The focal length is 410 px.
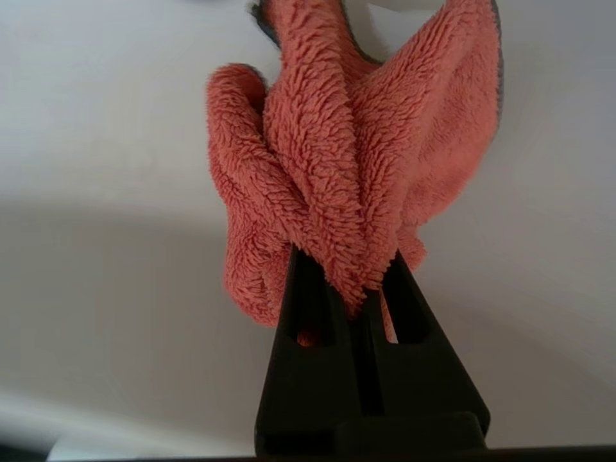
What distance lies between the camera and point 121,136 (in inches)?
9.24

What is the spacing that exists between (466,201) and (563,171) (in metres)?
0.04

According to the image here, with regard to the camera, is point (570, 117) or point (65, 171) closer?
point (570, 117)

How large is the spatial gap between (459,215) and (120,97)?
0.630ft

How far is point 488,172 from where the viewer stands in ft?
0.64

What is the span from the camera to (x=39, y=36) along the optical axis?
21.9 centimetres

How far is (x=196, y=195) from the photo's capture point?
240 millimetres

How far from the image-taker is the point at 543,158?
0.19m

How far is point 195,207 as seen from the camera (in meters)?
0.24

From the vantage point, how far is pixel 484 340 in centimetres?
21.9

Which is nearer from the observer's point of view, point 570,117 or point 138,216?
point 570,117

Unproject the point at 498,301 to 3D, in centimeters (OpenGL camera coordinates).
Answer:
(9.9, -3.7, -21.3)

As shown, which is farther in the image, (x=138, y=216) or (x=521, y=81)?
(x=138, y=216)

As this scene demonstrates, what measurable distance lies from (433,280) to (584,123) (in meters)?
0.10

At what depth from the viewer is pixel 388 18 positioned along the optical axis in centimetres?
18.5

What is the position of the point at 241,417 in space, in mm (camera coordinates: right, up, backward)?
(-33, -93, -206)

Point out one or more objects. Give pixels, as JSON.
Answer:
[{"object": "towel", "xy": [347, 161]}]

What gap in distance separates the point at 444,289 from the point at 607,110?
0.11 meters
